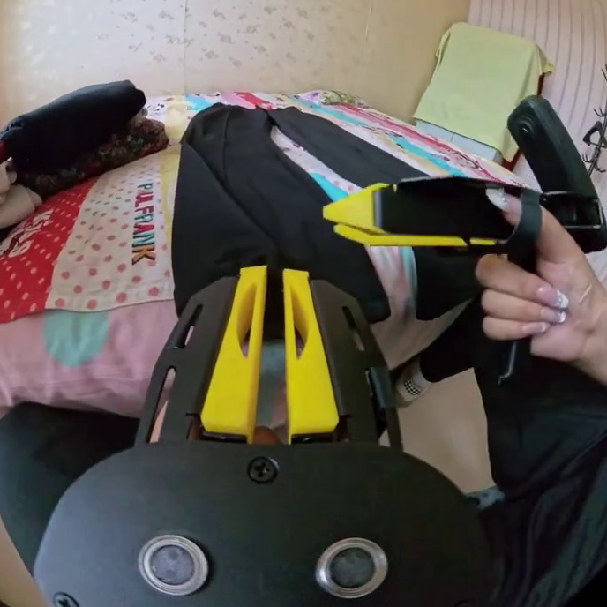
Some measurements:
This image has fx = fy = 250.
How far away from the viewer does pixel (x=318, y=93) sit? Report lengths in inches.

around 51.8in

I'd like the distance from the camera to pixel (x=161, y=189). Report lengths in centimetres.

around 29.3cm

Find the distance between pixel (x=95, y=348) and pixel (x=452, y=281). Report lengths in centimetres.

around 43.0cm

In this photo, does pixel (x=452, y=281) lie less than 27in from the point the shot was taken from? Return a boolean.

true

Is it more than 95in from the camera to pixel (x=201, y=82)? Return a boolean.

false

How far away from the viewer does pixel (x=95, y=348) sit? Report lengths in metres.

around 0.161m

